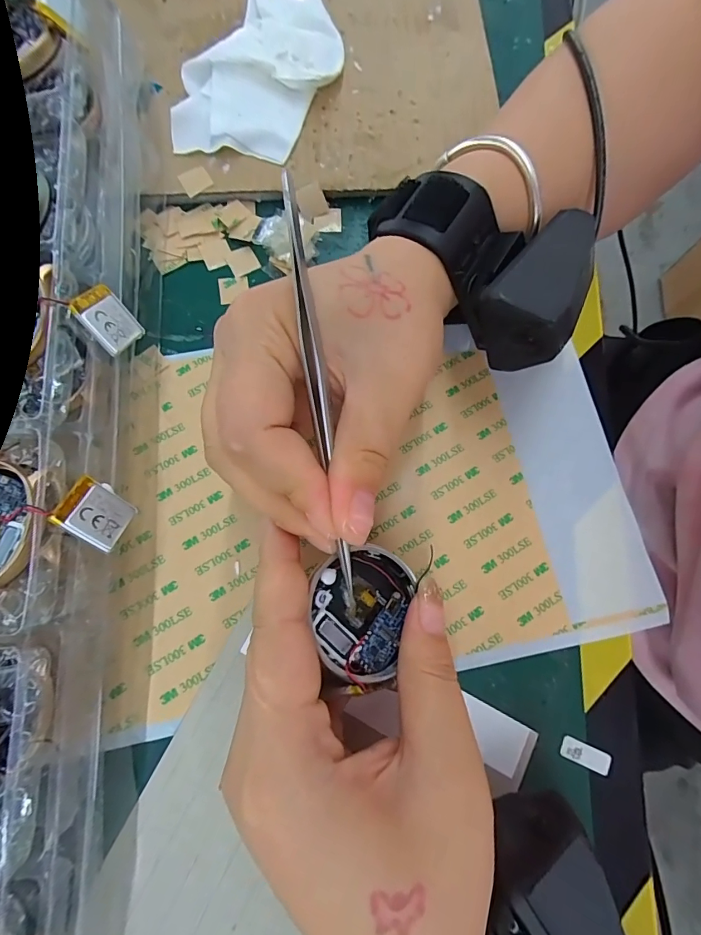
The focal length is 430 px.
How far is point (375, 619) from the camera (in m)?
0.142
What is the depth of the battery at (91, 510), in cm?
14.9
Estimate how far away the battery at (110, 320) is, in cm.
16.7
